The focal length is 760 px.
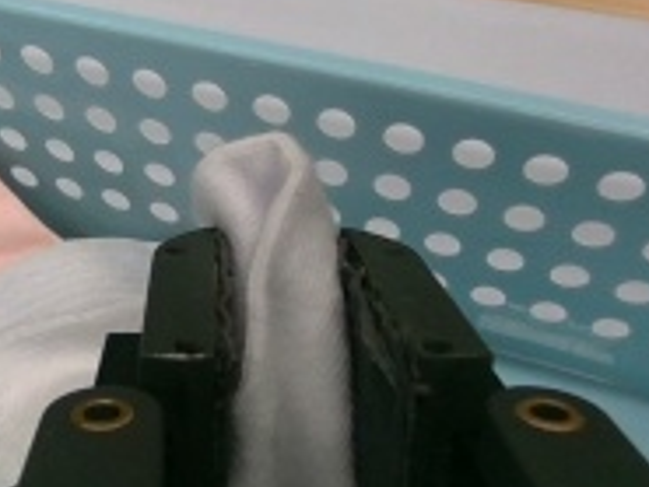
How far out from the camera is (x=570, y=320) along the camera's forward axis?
7.87 inches

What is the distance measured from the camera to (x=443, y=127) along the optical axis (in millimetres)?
165

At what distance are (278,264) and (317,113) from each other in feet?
0.255

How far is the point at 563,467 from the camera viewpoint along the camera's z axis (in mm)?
66

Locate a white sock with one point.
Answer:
(278, 352)

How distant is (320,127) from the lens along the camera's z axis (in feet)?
0.567

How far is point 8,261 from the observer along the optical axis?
19.1 centimetres

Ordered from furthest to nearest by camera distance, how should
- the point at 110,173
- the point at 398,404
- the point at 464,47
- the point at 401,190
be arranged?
1. the point at 464,47
2. the point at 110,173
3. the point at 401,190
4. the point at 398,404

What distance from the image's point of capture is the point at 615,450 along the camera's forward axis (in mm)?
69

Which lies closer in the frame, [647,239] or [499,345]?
[647,239]

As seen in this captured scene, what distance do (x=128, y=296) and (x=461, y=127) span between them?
8.5cm

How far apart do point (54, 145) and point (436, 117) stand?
10.3 centimetres

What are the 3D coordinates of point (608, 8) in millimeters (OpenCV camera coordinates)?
(119, -100, 344)

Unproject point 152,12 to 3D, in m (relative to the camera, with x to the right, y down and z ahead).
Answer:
(-0.069, -0.093, 0.300)

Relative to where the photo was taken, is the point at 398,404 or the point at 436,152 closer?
the point at 398,404

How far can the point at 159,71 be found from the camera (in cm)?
17.2

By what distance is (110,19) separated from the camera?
16.8 centimetres

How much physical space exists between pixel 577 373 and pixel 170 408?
0.161 metres
